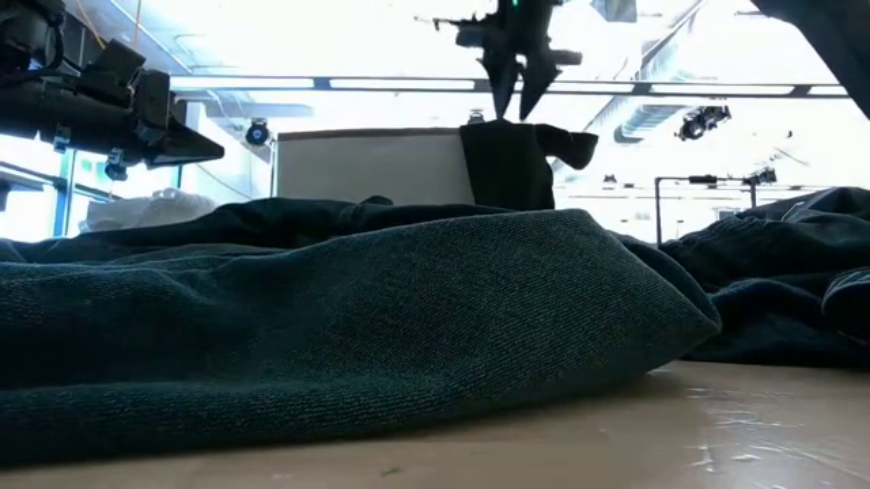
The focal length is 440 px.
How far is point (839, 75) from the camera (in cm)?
42.5
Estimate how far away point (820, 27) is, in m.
0.417
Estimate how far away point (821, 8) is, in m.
0.407
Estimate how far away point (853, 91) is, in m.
0.420
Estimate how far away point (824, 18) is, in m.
0.407
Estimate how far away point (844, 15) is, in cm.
40.1
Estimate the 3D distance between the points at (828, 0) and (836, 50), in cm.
4.6
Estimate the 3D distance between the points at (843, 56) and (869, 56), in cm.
2.0
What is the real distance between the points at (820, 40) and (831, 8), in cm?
2.9
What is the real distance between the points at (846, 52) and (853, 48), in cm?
0.7
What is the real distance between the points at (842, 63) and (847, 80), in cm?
1.8
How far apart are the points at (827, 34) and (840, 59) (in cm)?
2.6
